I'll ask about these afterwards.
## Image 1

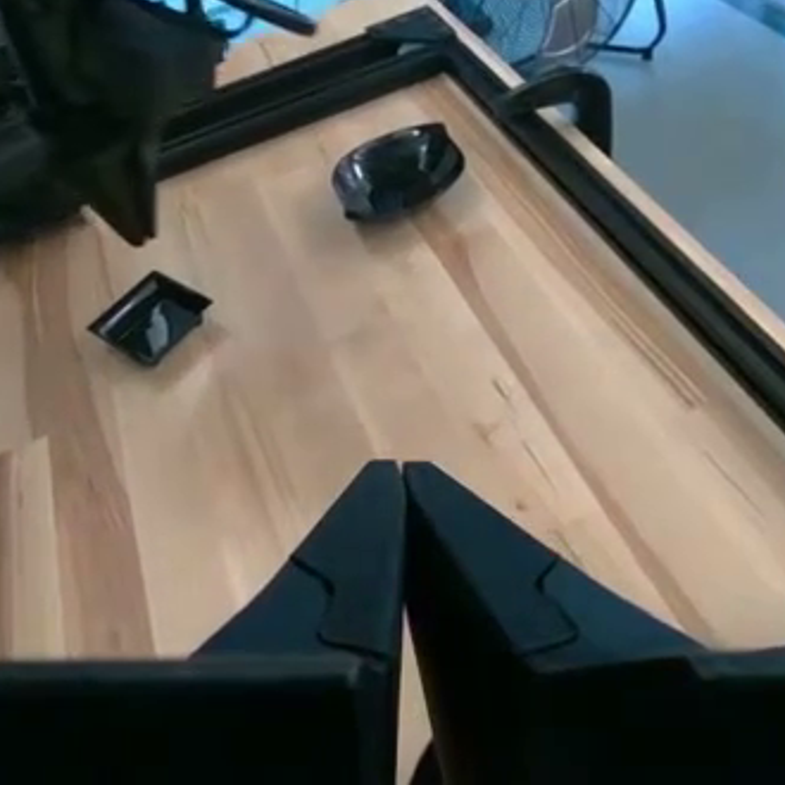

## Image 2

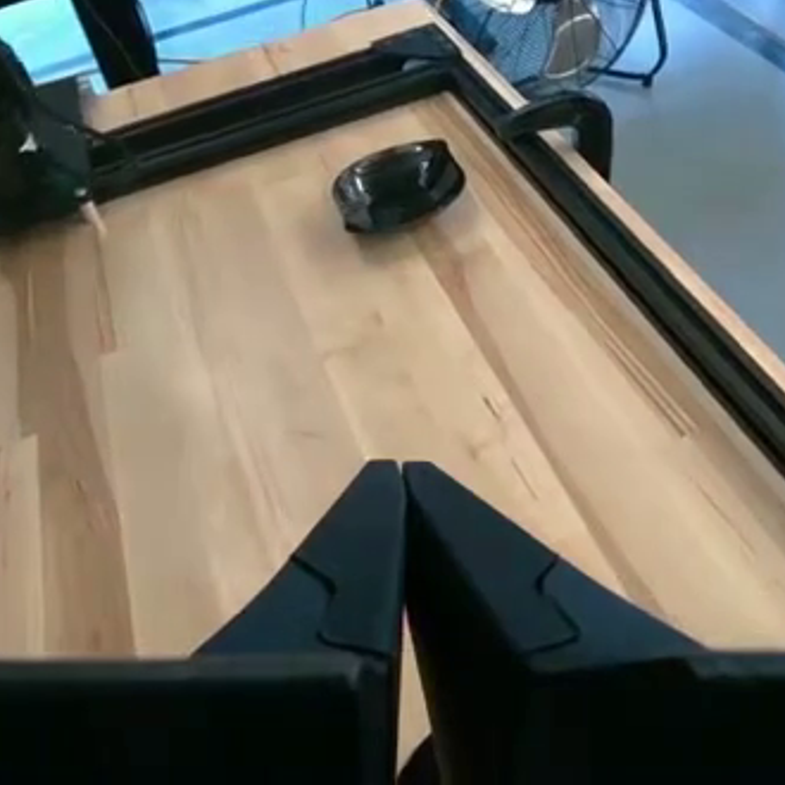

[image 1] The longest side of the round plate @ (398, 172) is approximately 8.9 cm.
